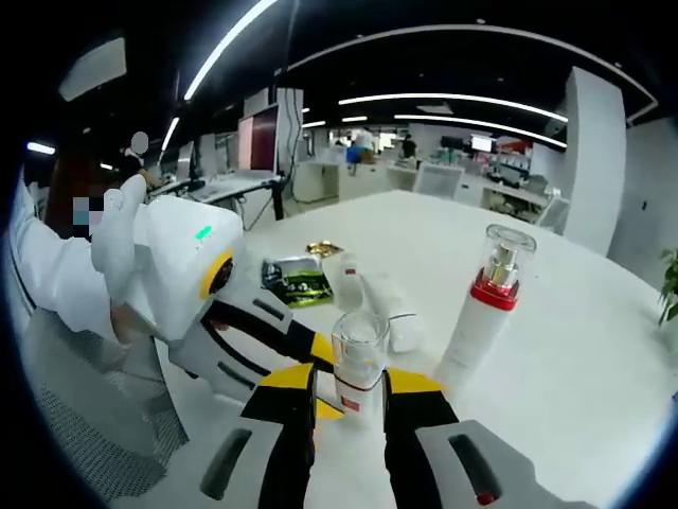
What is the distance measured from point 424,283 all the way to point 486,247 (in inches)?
9.48

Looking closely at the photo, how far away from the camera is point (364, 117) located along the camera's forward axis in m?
4.61

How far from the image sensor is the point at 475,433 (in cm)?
4.4

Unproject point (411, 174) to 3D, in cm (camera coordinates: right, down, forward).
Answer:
(71.2, -107.8, 245.5)

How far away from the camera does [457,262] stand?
17.34 inches

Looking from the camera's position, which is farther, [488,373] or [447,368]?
[488,373]

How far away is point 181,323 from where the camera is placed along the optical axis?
0.08 meters

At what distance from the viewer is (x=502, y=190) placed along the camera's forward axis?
75.03 inches

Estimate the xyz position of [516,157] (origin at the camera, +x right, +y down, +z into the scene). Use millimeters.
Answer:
(3811, -2491, 3713)

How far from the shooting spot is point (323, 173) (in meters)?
3.58

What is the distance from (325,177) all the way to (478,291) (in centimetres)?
383.7

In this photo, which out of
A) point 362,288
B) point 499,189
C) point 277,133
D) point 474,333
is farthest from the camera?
point 499,189

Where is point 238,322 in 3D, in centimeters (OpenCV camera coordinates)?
(-8.2, 4.2, 14.6)

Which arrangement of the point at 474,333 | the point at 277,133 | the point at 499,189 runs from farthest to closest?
the point at 499,189, the point at 277,133, the point at 474,333

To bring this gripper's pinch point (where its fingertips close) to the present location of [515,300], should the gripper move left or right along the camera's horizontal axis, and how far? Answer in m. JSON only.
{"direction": "right", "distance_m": 0.104}

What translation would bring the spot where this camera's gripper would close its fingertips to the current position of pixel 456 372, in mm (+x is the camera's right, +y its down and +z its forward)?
(84, 43, 44)

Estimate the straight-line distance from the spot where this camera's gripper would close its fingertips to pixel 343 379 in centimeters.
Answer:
2.6

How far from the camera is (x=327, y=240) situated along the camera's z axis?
0.54 m

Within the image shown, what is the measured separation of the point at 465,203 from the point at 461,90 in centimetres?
330.5

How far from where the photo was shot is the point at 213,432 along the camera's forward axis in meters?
0.14

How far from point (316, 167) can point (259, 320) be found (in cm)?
379.3

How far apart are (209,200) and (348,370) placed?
0.57 meters

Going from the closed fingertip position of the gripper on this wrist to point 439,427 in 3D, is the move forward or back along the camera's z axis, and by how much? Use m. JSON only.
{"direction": "back", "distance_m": 0.076}

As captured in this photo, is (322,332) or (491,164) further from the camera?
(491,164)

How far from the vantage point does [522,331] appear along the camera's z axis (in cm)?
25.5

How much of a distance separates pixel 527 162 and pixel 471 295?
575.1 centimetres
